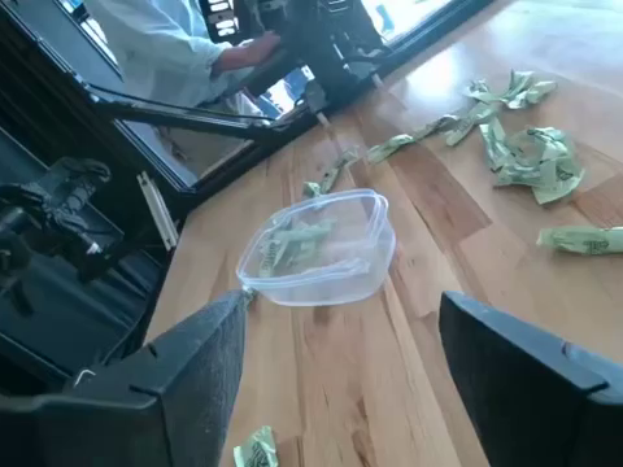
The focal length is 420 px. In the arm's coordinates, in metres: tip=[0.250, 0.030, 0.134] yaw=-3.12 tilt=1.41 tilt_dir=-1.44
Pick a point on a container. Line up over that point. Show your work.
Container: at (317, 257)
Going straight down, the gripper lands: below the image
Gap right in the image ~ -0.090 m
Gap up in the image ~ 0.237 m
Image right, in the arm's axes = (cos(yaw), sin(yaw)) = (cos(-3.12), sin(-3.12)) = (-1.000, -0.022)
Image up, in the arm's axes = (-sin(yaw), cos(yaw)) = (0.022, -1.000)
Move = gap right * image right + gap up * image up = -0.090 * (-1.000, -0.022) + 0.237 * (0.022, -1.000) = (0.095, -0.235) m
New position = tip + move = (0.250, 0.030) + (0.095, -0.235) = (0.345, -0.205) m
Length of the move = sqrt(0.095**2 + (-0.235)**2) = 0.253 m
Lined up already (within 0.02 m)? 0.253 >= 0.02, so no
